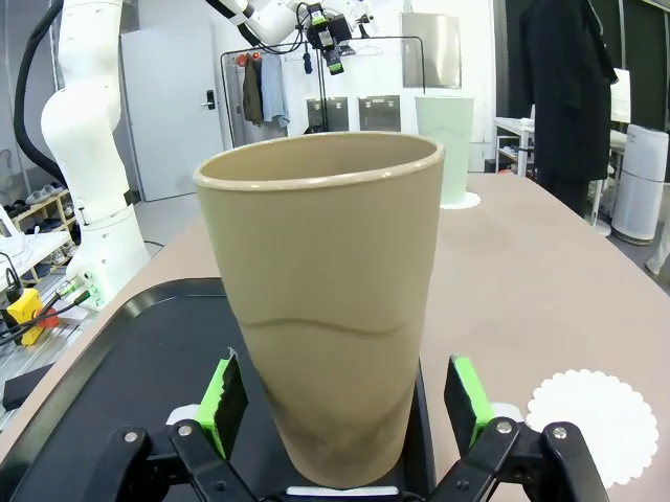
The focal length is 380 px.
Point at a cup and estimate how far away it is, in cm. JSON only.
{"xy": [326, 315], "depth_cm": 10.9}
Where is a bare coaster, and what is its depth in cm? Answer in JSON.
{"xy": [594, 424], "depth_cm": 18.3}
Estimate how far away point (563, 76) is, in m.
1.471
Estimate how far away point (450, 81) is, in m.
3.434
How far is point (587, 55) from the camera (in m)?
1.353
